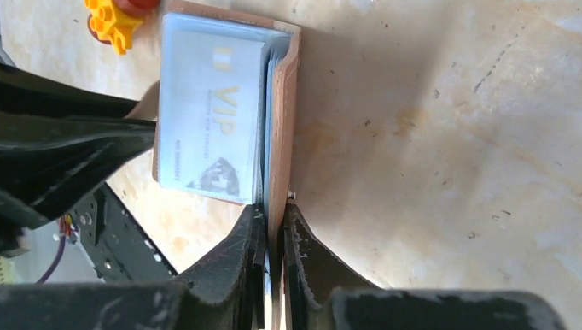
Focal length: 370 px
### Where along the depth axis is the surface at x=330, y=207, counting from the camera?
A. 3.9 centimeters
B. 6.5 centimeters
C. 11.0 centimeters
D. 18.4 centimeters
D

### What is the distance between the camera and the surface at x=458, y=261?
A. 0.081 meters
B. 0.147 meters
B

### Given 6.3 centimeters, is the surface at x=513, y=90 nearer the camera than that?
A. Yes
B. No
B

